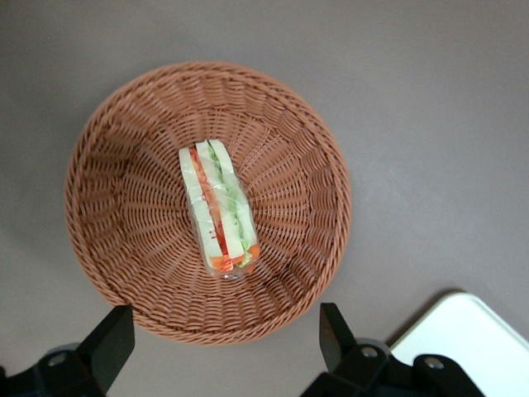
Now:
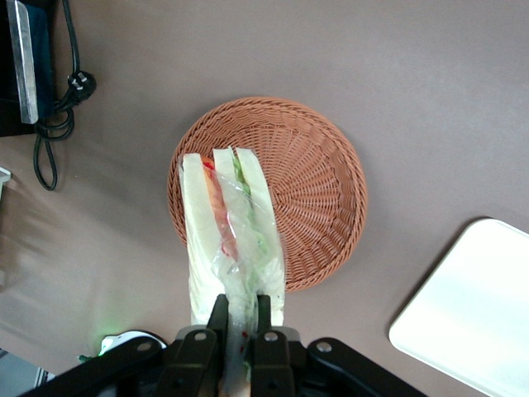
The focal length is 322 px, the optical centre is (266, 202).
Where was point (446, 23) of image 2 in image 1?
[472, 60]
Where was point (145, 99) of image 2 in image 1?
[74, 27]
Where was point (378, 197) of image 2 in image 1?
[352, 241]
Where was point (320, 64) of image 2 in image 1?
[324, 59]
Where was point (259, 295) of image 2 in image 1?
moved
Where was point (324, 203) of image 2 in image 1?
[287, 234]
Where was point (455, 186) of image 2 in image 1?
[438, 247]
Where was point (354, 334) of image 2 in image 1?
out of view
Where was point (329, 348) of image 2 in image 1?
on the gripper
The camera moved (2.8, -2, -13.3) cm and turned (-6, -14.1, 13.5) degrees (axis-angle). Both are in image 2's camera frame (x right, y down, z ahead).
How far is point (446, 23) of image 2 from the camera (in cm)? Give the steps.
Match in image 1: (472, 60)
Lens distortion: small
With the camera's turn undone = (472, 60) rotated by (6, 14.1, -13.5) degrees = (569, -89)
Parallax in x = 569 - 446 = 123 px
Pixels from centre = 569 - 266 = 303 px
Depth = (focal length * move right - pixels from centre * move ahead) / parallax = (322 * 2.8 - 303 * (-13.3)) / 123 = (901.6 - (-4029.9)) / 123 = 4931.5 / 123 = 40.1 cm
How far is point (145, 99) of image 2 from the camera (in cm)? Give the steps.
Match in image 1: (74, 27)
Lens distortion: small
With the camera's turn undone = (74, 27) rotated by (6, 14.1, -13.5) degrees = (127, 44)
Parallax in y = 44 - 99 = -55 px
Pixels from centre = 44 - 202 = -158 px
Depth = (focal length * move down - pixels from centre * move ahead) / parallax = (322 * (-2) - (-158) * (-13.3)) / (-55) = (-644 - 2101.4) / (-55) = -2745.4 / (-55) = 49.9 cm
